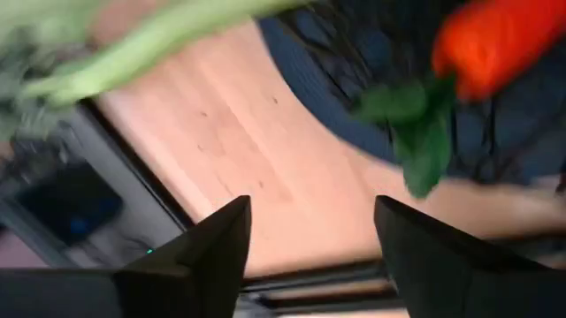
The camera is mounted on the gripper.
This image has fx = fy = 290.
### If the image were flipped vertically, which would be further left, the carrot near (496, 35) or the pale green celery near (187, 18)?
The pale green celery.

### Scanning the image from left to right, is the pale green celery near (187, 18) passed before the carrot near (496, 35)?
Yes.

